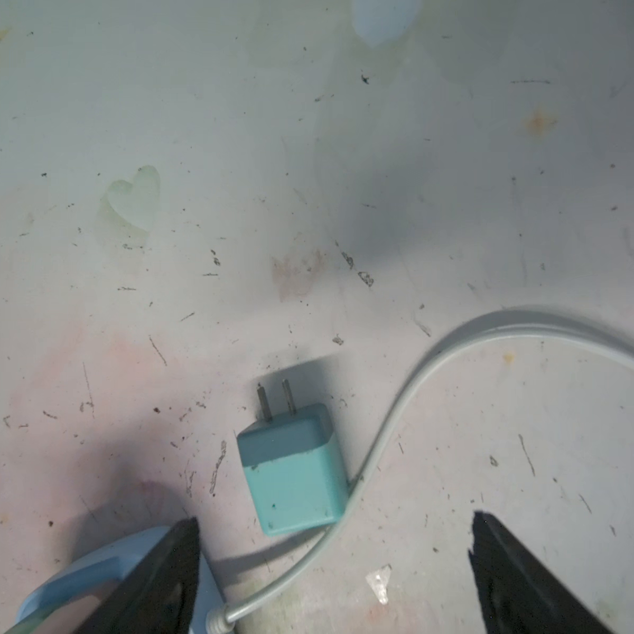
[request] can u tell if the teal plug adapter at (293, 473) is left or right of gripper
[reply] left
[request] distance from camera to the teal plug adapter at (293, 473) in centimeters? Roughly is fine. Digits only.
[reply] 16
